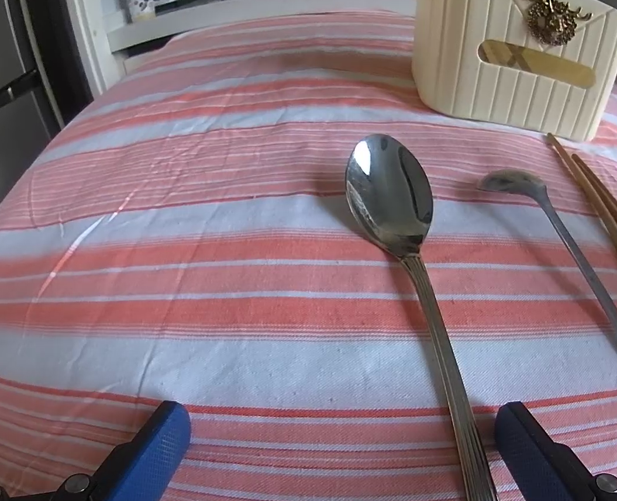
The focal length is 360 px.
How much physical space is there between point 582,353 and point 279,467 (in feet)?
0.393

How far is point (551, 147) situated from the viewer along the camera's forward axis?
0.214 metres

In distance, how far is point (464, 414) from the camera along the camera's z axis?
9.8 centimetres

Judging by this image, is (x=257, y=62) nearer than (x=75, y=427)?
No

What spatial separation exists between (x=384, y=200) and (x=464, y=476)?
4.55 inches

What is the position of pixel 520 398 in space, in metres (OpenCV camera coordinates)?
(0.071, 0.048, 0.099)

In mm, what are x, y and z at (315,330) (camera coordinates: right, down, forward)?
(2, 28, 126)

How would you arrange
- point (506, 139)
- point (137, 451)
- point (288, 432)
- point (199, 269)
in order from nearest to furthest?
point (137, 451) < point (288, 432) < point (199, 269) < point (506, 139)

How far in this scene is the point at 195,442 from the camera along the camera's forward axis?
99mm

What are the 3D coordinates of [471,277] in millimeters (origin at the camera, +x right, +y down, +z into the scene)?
(66, 10, 137)

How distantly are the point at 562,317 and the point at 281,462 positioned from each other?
0.397 ft

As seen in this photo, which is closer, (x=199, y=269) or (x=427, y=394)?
(x=427, y=394)

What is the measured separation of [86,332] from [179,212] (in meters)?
0.078

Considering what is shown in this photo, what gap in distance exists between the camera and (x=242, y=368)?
4.61 inches

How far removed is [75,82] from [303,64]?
565mm

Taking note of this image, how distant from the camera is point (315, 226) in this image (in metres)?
0.163

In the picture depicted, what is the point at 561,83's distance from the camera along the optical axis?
0.199 metres

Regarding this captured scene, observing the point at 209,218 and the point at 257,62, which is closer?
the point at 209,218

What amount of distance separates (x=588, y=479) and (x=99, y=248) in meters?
0.216

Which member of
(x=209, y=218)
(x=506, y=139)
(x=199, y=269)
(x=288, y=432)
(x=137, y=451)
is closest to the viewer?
(x=137, y=451)

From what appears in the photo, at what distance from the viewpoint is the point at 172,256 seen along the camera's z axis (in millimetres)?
157

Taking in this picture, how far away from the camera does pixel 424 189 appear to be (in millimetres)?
156

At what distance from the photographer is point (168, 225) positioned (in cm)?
17.3
